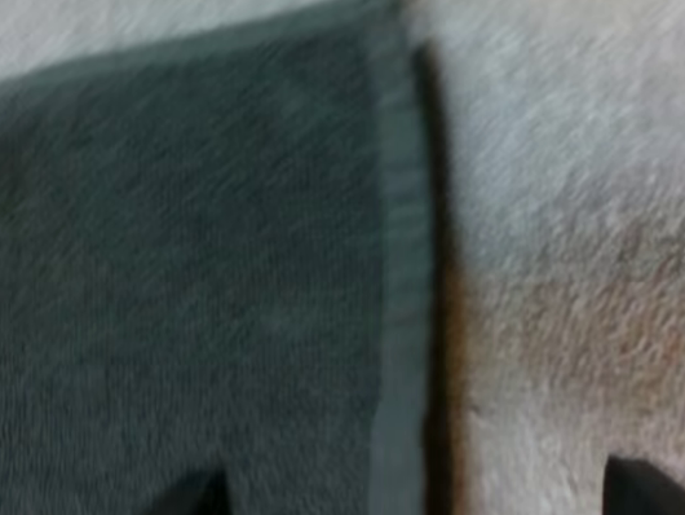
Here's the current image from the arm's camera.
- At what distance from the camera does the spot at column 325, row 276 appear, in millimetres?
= 221
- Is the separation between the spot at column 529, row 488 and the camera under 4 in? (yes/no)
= no
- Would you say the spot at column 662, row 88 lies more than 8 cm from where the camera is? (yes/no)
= yes
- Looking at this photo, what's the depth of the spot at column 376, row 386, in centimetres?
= 21.5
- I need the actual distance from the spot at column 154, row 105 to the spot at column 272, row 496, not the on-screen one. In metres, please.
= 0.122
